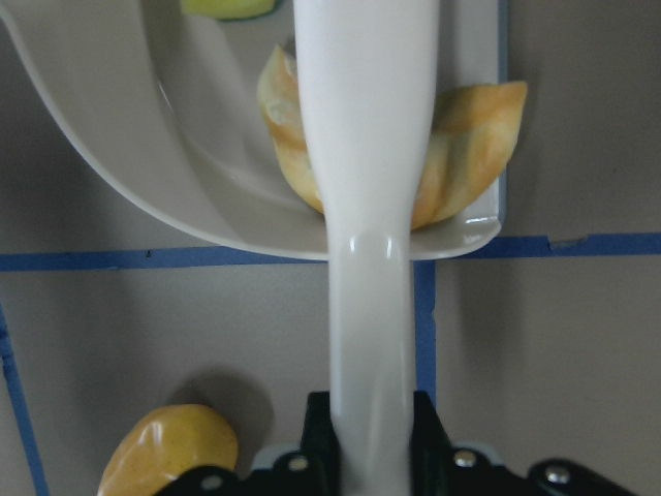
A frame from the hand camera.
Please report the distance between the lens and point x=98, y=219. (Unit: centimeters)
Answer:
Its depth is about 24.3 cm.
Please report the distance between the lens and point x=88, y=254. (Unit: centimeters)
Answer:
Its depth is about 24.9 cm.
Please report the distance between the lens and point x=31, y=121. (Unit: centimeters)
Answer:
Its depth is about 23.4 cm.
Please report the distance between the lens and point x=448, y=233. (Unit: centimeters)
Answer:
Its depth is about 19.2 cm.
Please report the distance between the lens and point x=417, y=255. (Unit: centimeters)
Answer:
Its depth is about 18.6 cm.
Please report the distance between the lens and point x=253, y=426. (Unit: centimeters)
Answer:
Its depth is about 26.2 cm.
